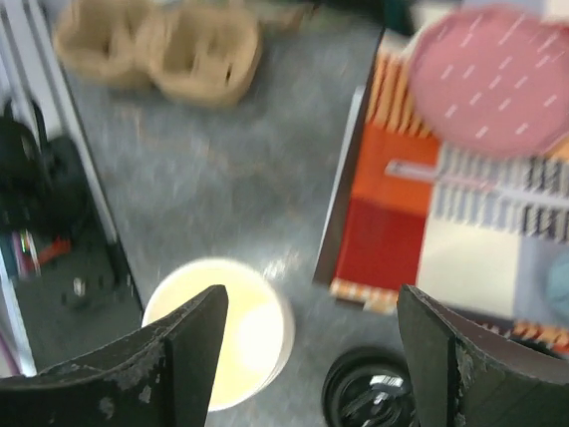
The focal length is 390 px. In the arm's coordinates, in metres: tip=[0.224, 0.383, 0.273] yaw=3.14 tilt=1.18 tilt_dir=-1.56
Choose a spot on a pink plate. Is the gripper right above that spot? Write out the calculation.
Pink plate: pixel (501, 82)
Spot straight below the gripper: (320, 339)
Gap right in the image ≈ 0.210 m
Gap up in the image ≈ 0.279 m
Image right, in the arm's axes = (cos(yaw), sin(yaw)) = (cos(3.14), sin(3.14)) = (-1.000, 0.002)
Image up, in the arm's axes = (-sin(yaw), cos(yaw)) = (-0.002, -1.000)
Move = gap right · image right + gap up · image up = 0.210 · (-1.000, 0.002) + 0.279 · (-0.002, -1.000) = (-0.211, -0.279) m
Target = tip + move = (0.224, 0.383) + (-0.211, -0.279) = (0.013, 0.104) m
Distance to move = √((-0.211)² + (-0.279)²) = 0.350 m
Lined up (within 0.02 m)? 0.350 ≥ 0.02, so no
